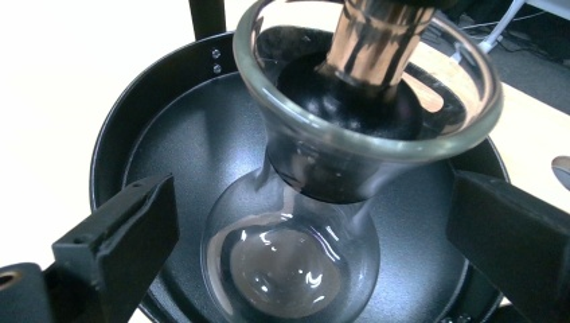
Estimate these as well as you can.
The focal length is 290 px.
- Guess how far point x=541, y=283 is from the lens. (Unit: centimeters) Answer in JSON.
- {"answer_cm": 6.3}
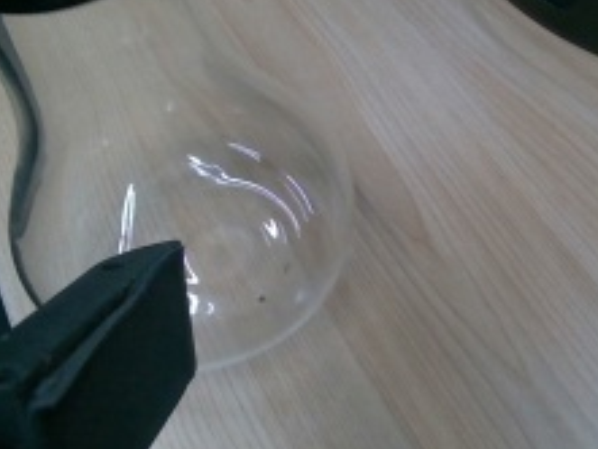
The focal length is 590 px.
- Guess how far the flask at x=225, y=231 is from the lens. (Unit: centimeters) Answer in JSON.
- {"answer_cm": 19.7}
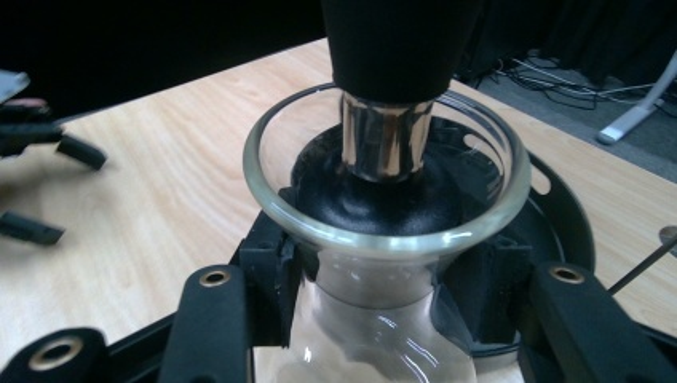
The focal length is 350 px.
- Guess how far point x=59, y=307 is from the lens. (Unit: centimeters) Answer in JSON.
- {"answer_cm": 25.5}
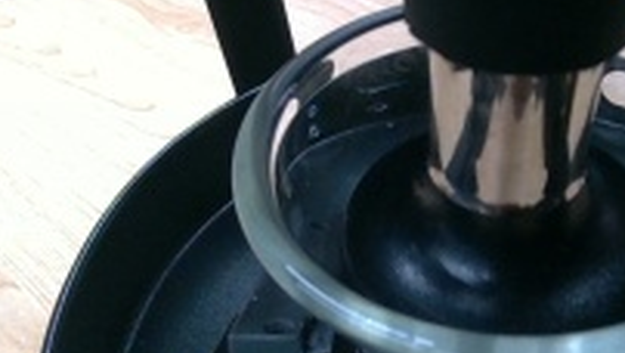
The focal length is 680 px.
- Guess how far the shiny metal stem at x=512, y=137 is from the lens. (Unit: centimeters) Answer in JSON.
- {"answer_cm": 6.1}
